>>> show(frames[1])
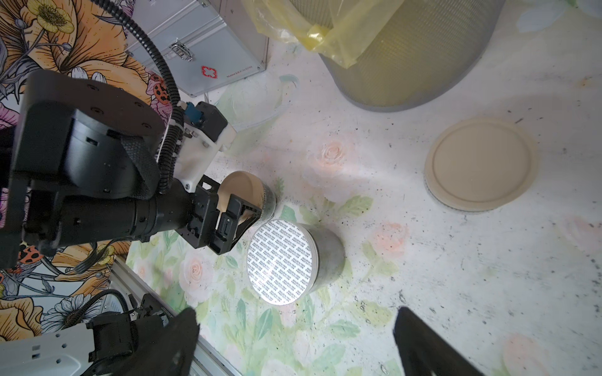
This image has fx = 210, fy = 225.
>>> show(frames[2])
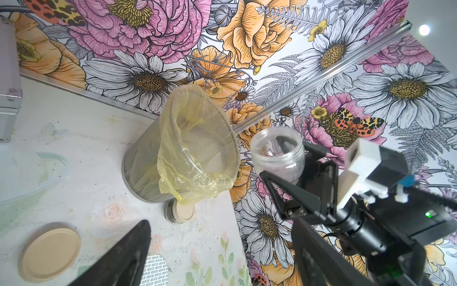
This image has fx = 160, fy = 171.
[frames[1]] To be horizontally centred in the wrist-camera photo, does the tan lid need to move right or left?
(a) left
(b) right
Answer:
(a)
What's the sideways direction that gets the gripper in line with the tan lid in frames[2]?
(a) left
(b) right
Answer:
(a)
